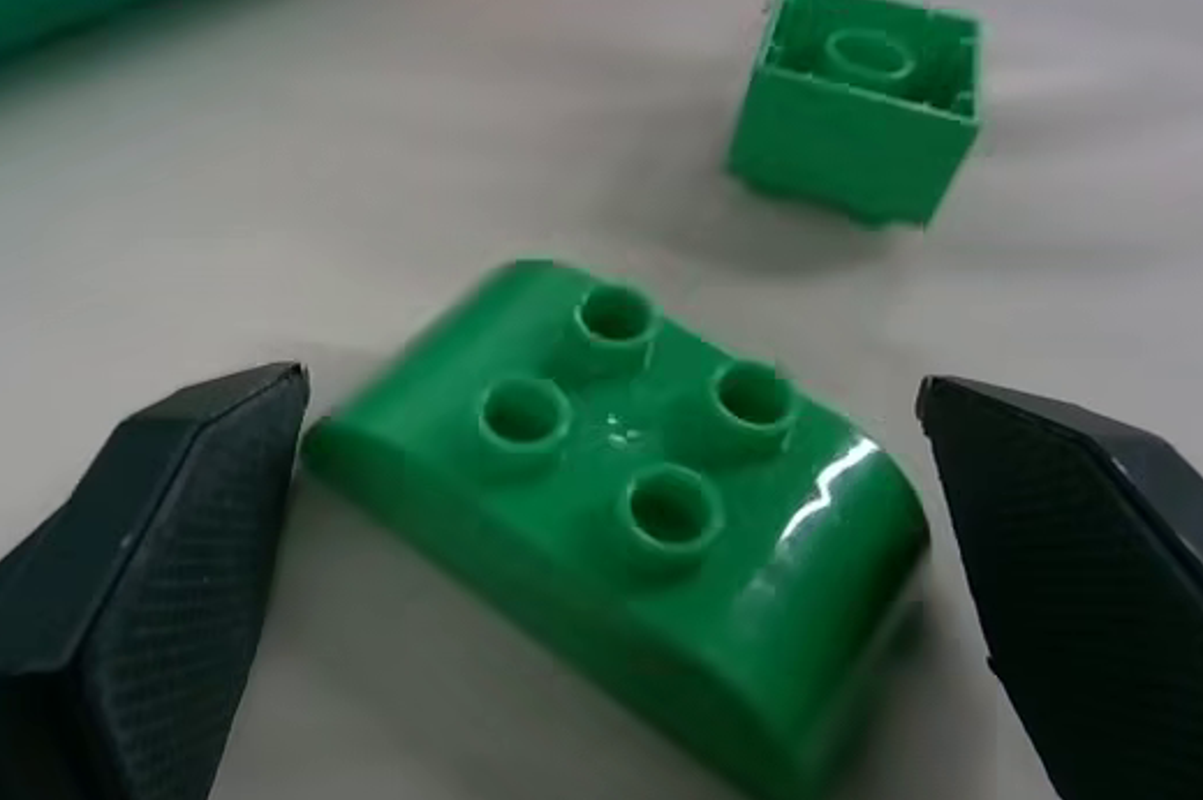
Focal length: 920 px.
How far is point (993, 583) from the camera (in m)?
0.089
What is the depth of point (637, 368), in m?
0.098
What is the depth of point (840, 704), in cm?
8.4
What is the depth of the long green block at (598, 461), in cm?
9.4
